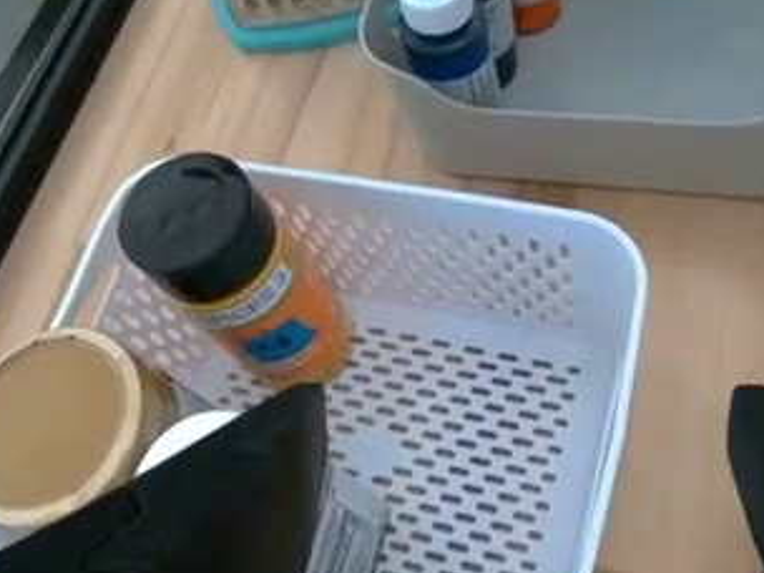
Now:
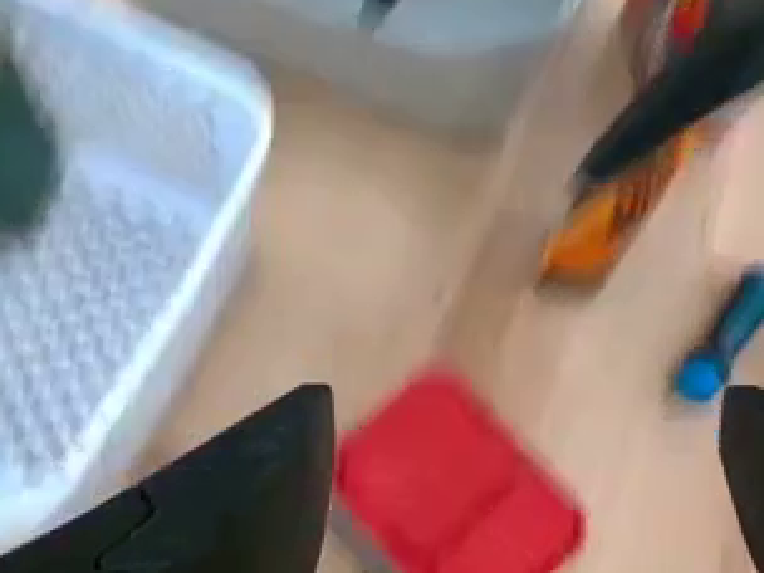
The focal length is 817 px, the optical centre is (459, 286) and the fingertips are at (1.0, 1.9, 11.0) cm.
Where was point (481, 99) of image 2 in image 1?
out of view
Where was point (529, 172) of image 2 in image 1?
out of view
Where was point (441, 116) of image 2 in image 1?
[755, 181]
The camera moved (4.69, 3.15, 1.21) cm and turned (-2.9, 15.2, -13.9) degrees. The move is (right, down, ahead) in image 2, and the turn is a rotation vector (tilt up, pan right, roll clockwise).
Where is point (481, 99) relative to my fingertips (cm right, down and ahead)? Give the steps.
Same point in image 1: out of view, so can't triangulate
Depth by eye ≈ 32.4 cm
Right of the camera = (x - centre x) * depth / focal length = (481 - 459) * 32.4 / 817 = 0.9 cm
Down from the camera = (y - centre y) * depth / focal length = (99 - 286) * 32.4 / 817 = -7.4 cm
From the fingertips = (right, down, depth) - fingertips = (0.9, -7.4, 32.4) - (1.0, 1.9, 11.0) = (-0.1, -9.3, 21.4) cm
Between the fingers? no
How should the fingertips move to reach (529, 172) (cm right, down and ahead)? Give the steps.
Same point in image 1: out of view, so can't triangulate
Depth by eye ≈ 35.7 cm
Right of the camera = (x - centre x) * depth / focal length = (529 - 459) * 35.7 / 817 = 3.1 cm
Down from the camera = (y - centre y) * depth / focal length = (172 - 286) * 35.7 / 817 = -5.0 cm
From the fingertips = (right, down, depth) - fingertips = (3.1, -5.0, 35.7) - (1.0, 1.9, 11.0) = (2.1, -6.9, 24.7) cm
Between the fingers? no
